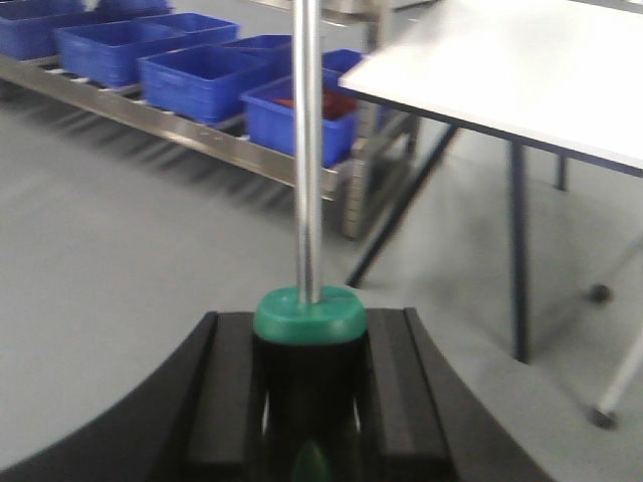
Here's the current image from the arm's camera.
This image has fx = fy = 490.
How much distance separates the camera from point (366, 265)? approximately 5.0 ft
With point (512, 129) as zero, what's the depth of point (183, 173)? approximately 3.3 ft
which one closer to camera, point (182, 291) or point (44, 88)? point (182, 291)
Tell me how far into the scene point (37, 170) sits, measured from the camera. approximately 6.4 ft
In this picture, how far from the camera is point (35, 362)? approximately 4.2 ft
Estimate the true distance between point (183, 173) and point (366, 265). approximately 3.0 ft
